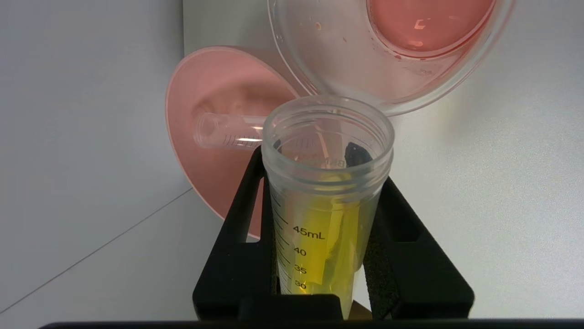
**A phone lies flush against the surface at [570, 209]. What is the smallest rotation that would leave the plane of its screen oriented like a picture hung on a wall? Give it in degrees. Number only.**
90

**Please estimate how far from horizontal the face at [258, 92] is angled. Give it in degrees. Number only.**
28

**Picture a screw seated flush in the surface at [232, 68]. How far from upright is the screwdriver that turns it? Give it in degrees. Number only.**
69

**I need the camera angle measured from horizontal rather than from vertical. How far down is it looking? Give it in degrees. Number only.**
46

